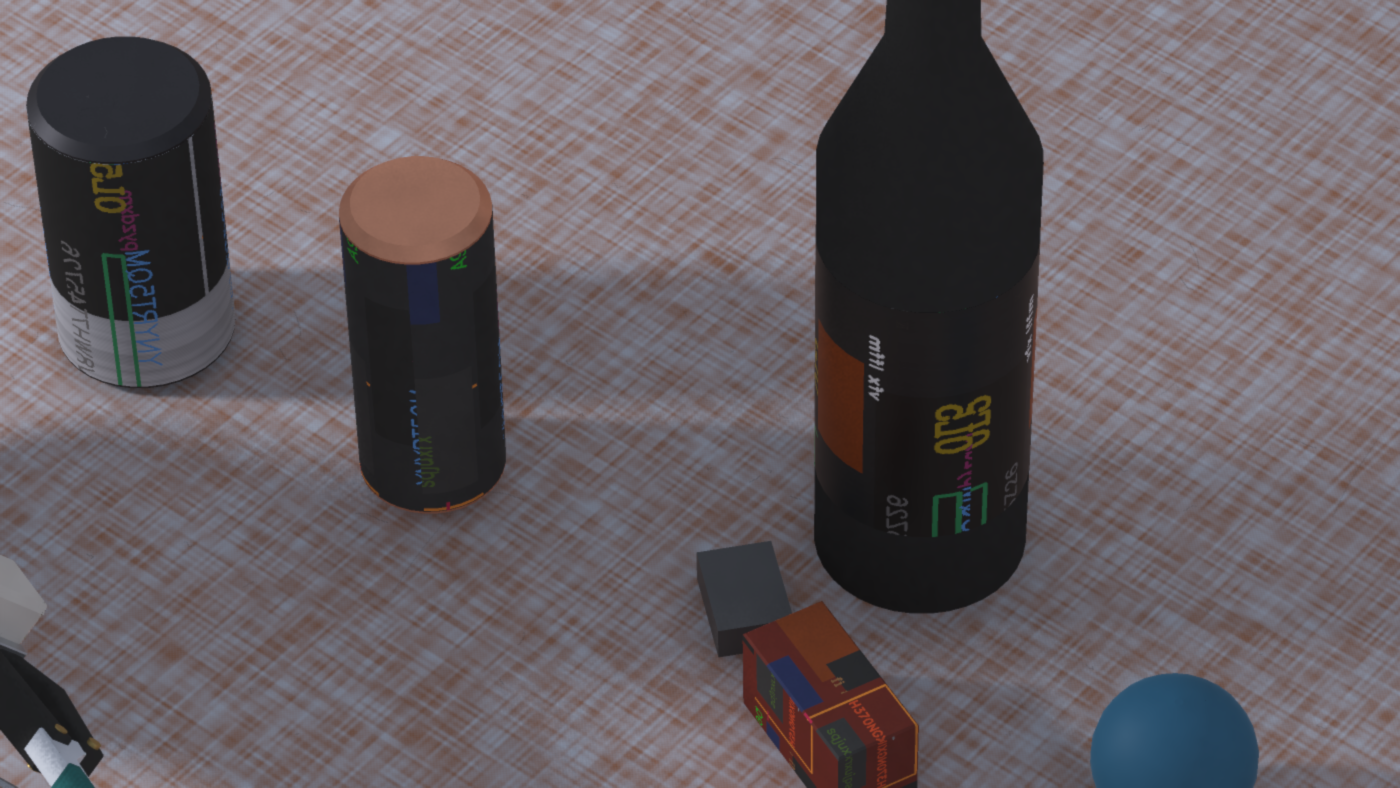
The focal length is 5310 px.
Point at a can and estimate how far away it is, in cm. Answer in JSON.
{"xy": [132, 211], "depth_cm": 188.8}
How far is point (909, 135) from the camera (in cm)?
173.0
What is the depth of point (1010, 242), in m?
1.76
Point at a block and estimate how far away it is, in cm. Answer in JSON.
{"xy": [740, 592], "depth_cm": 186.4}
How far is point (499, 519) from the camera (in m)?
1.91
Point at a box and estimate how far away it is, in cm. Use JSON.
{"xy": [827, 704], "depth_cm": 179.7}
